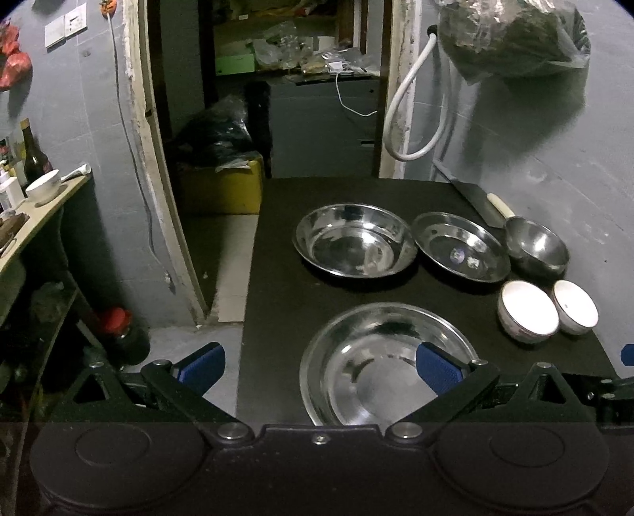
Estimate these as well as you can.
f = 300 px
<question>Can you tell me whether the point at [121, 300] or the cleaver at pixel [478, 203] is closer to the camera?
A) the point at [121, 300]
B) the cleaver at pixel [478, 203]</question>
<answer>B</answer>
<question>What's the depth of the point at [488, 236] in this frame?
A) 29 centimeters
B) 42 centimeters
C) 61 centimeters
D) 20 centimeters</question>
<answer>B</answer>
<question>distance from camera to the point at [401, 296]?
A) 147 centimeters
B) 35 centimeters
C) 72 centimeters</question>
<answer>B</answer>
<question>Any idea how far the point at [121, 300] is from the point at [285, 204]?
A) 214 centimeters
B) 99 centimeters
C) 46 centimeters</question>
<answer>B</answer>
